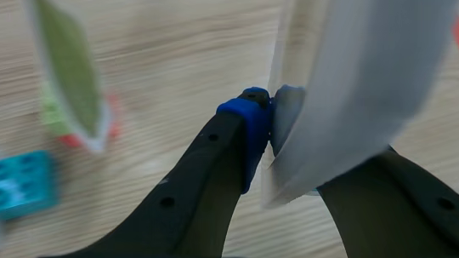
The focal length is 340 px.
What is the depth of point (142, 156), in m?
0.227
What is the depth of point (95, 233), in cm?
20.4
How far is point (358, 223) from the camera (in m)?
0.114
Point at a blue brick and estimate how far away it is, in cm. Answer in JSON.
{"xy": [19, 188], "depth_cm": 19.5}
